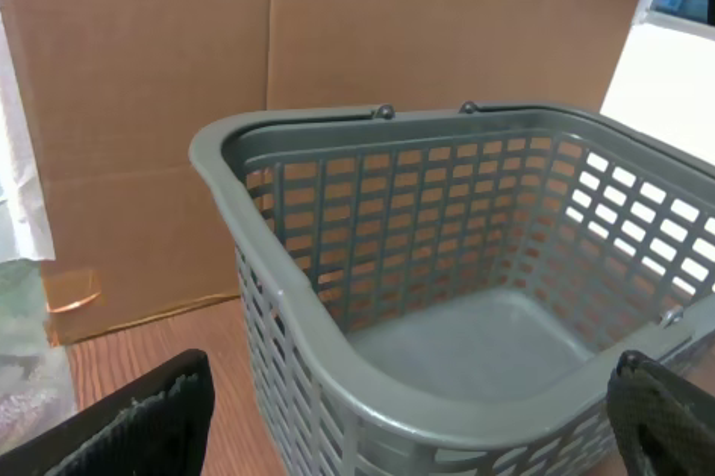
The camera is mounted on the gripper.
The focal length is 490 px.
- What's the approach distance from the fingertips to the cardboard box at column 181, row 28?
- 36.1 cm
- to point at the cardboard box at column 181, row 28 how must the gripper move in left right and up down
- left by 19.1 cm, up by 2.4 cm
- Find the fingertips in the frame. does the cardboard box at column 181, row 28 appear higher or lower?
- higher
